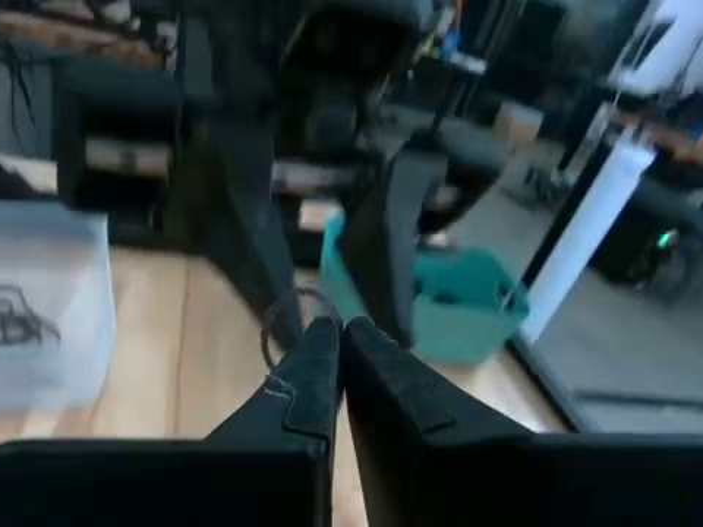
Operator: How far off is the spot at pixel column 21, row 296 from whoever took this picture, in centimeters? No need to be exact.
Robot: 38 centimeters.
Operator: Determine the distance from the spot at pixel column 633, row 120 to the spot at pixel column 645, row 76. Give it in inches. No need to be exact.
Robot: 17 inches.
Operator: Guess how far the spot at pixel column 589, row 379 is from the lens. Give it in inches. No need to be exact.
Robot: 79 inches.
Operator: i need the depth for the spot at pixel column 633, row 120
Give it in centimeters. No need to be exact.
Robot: 328 centimeters.
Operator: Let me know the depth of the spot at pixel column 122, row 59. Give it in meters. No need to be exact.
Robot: 1.28 meters.
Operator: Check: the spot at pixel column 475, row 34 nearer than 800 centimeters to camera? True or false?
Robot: True.
